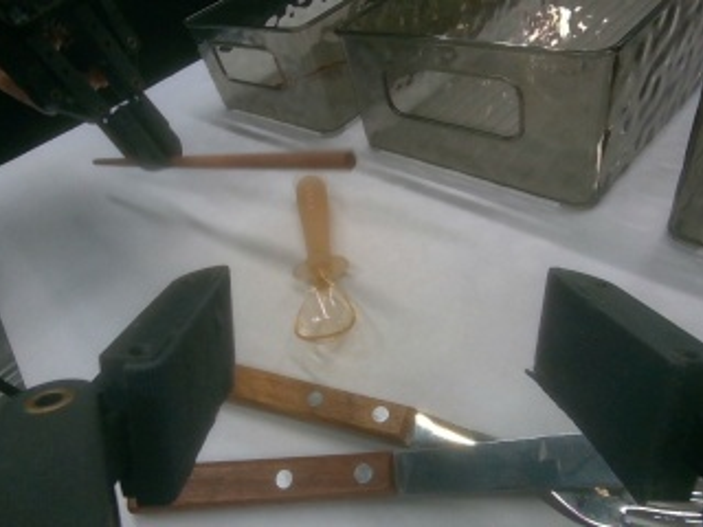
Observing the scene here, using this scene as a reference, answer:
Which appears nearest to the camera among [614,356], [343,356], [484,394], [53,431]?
[53,431]

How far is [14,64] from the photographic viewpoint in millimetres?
227

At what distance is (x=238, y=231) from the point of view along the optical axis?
0.945ft

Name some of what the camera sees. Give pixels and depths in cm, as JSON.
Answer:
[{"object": "chopstick", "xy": [240, 161], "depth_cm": 25.5}, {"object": "spoon", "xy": [319, 268], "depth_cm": 24.5}]

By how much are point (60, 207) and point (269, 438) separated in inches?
11.51

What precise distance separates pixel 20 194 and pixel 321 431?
37.6 cm

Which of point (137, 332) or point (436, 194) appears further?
point (436, 194)

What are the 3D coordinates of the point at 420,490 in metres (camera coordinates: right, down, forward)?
(0.022, 0.071, 0.149)

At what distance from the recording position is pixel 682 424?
0.07 m

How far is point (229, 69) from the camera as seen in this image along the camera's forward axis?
37.7 cm

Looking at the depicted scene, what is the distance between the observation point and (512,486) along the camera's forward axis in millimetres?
145

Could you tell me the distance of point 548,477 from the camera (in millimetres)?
143

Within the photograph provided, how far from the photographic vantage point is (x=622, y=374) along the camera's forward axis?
7.5 centimetres

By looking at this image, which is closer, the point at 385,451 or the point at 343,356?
the point at 385,451

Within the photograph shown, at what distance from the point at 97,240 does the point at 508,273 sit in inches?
10.44

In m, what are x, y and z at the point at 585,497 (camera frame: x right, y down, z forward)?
(0.069, 0.069, 0.141)

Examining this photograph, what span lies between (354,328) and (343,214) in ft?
0.27

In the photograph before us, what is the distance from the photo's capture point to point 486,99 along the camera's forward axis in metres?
0.22
